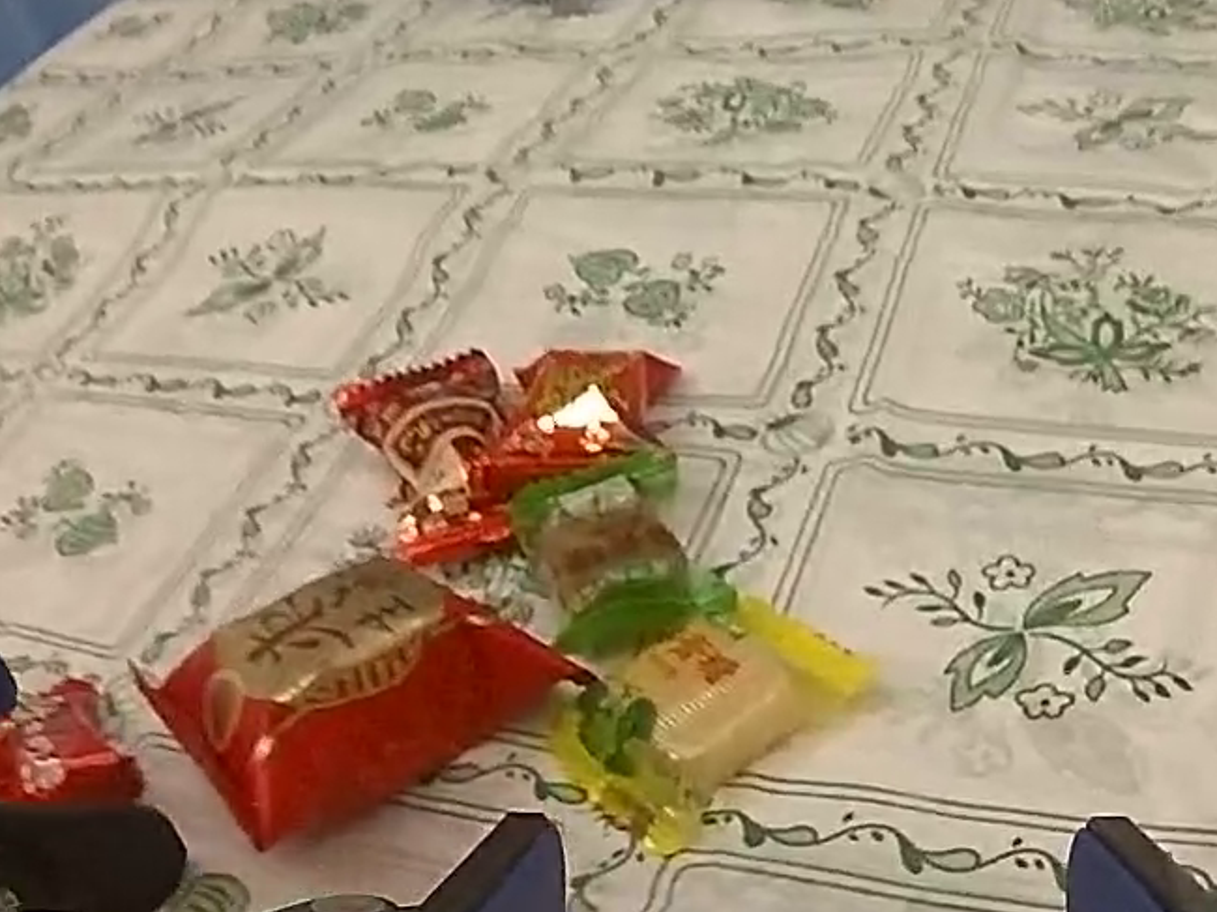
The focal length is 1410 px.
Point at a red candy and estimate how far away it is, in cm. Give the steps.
Pixel: (332, 697)
Edge pixels: (307, 587), (421, 776)
Span in the image = √((421 - 307)² + (776 - 587)²) = 221 px
Actual span ≈ 3.2 cm
Depth = focal length × actual span / span in the image = 1410 × 3.2 / 221 = 20.4 cm
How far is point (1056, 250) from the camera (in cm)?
29.9
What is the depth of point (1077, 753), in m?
0.201
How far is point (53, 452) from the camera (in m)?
0.291
